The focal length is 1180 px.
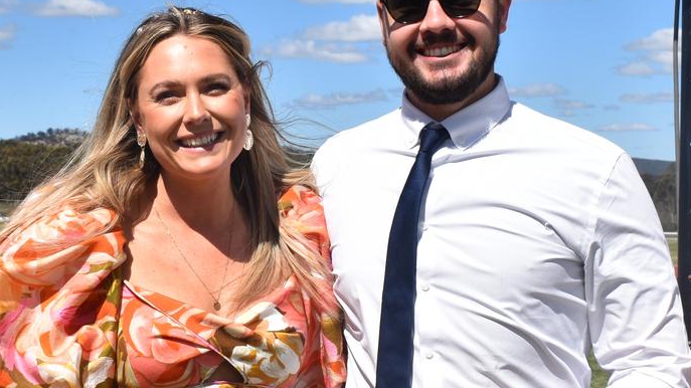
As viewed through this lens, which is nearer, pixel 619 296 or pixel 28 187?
pixel 619 296

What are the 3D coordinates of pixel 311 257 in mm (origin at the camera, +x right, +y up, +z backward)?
(-68, -126, -2339)

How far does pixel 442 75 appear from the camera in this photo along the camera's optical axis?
2256 mm

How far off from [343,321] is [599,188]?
0.56m

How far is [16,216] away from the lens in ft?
7.20

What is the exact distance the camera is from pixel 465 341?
214 centimetres

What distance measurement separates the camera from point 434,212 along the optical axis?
223 centimetres

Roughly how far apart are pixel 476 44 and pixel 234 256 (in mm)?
634

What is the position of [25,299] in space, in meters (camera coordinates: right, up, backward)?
(-0.57, -0.19, -2.09)

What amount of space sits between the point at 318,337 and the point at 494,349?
1.19ft

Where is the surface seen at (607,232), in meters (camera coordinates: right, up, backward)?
(0.46, -0.07, -2.12)

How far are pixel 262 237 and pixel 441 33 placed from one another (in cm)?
55

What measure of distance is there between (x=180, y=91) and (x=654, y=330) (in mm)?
978

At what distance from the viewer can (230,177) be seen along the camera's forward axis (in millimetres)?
2526

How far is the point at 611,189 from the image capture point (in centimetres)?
214

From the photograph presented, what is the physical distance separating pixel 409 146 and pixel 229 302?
463 mm

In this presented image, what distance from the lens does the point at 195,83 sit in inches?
89.5

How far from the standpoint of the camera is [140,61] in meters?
2.31

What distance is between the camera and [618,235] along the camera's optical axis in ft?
6.94
